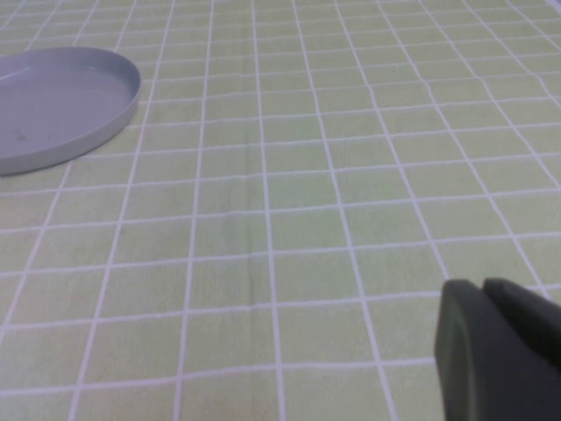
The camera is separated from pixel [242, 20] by six hundred twenty-one millimetres.
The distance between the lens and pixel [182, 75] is five hundred twenty-three millimetres.
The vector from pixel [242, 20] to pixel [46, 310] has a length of four hundred thirty-two millimetres.
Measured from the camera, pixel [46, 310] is three hundred nine millimetres away.
